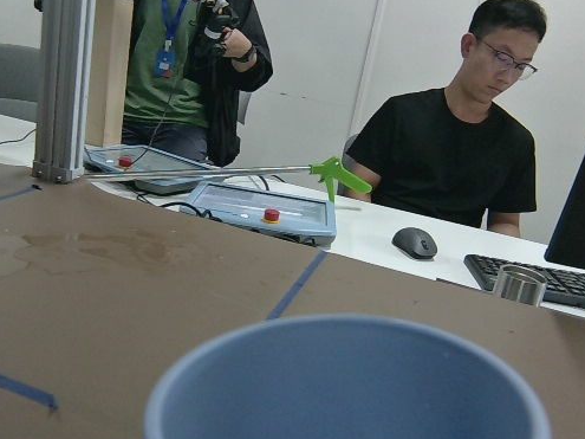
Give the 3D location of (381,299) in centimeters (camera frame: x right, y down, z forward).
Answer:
(9.5, 8.7, 59.4)

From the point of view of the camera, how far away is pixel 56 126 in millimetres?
738

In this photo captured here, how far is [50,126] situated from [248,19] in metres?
1.27

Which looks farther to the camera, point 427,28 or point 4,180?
point 427,28

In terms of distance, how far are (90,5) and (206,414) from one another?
0.66 meters

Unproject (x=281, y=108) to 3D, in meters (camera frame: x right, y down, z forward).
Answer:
(-0.052, -0.537, 2.625)

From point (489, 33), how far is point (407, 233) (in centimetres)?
65.3

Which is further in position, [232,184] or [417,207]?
[417,207]

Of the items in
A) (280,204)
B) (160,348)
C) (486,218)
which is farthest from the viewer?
(486,218)

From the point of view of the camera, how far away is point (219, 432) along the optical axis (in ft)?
0.64

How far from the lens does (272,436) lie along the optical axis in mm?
207

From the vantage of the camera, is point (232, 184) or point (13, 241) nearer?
point (13, 241)

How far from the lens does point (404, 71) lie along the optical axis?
2.46m

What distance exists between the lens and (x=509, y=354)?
0.53 m

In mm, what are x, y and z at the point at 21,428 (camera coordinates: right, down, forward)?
(-162, 125, 327)

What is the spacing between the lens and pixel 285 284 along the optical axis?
58.7cm

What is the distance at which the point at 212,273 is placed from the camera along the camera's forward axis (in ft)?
1.91

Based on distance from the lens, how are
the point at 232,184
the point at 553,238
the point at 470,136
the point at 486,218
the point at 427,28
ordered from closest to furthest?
the point at 553,238 → the point at 232,184 → the point at 470,136 → the point at 486,218 → the point at 427,28

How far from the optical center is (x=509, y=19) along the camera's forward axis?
137.1 cm

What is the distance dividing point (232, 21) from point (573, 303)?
1041 millimetres

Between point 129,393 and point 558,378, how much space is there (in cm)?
37.3

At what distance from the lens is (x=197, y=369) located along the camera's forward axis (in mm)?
190

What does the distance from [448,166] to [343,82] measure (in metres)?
1.14
